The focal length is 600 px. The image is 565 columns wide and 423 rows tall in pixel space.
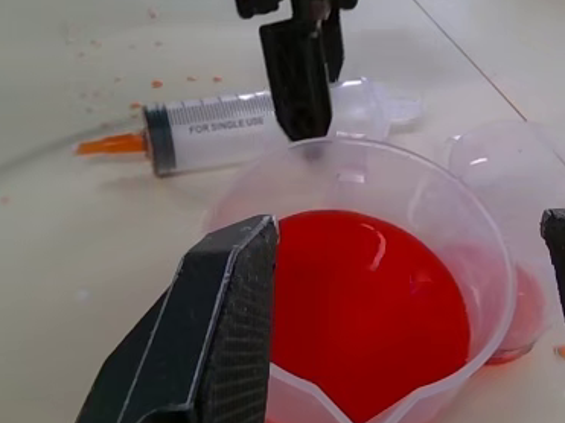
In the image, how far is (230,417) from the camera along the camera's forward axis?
0.225ft

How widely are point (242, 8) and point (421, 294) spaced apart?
14.7 centimetres

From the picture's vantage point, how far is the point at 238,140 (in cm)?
33.6

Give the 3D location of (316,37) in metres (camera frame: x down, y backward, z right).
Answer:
(-0.076, -0.261, 0.015)

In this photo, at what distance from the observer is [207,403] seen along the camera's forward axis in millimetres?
62

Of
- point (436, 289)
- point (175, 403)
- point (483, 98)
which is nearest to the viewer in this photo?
point (175, 403)

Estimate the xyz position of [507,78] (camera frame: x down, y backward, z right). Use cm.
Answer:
(-9.8, -42.4, 16.5)

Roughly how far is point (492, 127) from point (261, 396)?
0.34 m

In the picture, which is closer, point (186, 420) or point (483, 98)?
point (186, 420)

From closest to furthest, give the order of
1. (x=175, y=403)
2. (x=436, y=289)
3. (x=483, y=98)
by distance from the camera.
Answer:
(x=175, y=403)
(x=436, y=289)
(x=483, y=98)

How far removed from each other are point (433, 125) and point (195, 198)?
159 millimetres

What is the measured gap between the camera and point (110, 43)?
401 mm

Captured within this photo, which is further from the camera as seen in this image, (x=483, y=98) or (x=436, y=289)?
(x=483, y=98)

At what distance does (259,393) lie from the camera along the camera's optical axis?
80mm

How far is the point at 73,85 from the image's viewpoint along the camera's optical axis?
14.61 inches

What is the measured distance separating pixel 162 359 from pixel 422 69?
0.39 m

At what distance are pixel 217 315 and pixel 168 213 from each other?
0.813 feet

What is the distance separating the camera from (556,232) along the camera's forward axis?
93mm

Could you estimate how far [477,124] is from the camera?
381 mm

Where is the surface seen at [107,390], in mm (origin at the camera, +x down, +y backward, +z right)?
(18, -63, -17)

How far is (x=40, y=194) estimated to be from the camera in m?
0.31

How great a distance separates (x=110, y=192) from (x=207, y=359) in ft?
0.88
